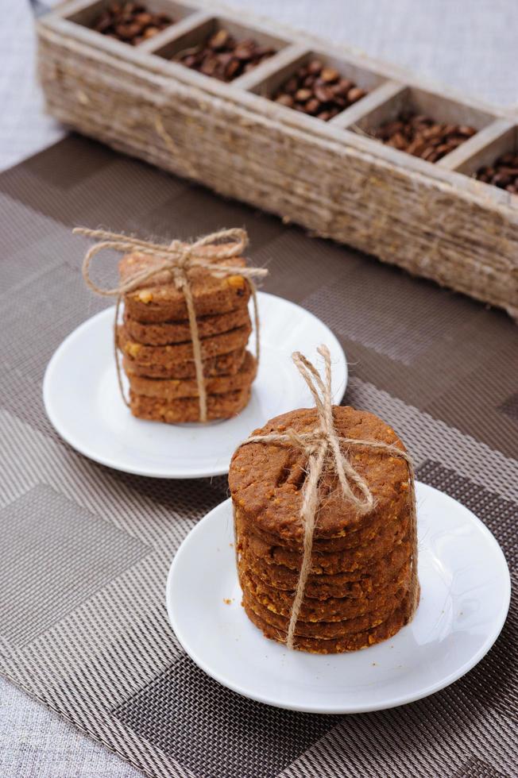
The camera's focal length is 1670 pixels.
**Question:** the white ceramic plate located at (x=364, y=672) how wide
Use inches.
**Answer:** About 5.5 inches.

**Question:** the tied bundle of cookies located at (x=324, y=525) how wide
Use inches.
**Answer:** About 2.9 inches.

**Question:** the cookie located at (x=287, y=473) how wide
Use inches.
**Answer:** About 2.8 inches.

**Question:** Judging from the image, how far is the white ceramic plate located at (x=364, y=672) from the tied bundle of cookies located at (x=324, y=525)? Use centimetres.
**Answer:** About 7.5 centimetres.

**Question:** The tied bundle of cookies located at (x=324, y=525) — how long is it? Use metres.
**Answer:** About 0.122 metres.

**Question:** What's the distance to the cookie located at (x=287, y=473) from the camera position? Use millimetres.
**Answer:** About 681 millimetres.

